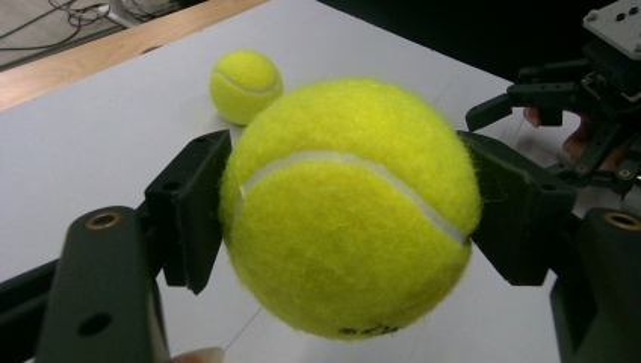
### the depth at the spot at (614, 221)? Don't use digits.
seven centimetres

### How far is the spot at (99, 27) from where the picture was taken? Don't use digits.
one hundred sixty-six centimetres

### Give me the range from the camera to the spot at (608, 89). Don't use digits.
twenty-five centimetres

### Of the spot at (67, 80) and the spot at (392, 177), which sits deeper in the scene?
the spot at (67, 80)

